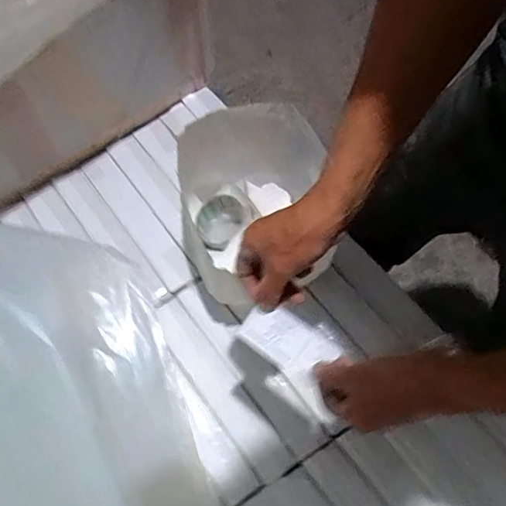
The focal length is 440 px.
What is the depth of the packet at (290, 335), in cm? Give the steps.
Edges: (254, 308), (326, 362)
True span: about 9.2 cm
Span in pixels = sqrt((326 - 254)^2 + (362 - 308)^2) = 90 px
Depth = focal length * true span / span in pixels = 440 * 9.2 / 90 = 45.0 cm
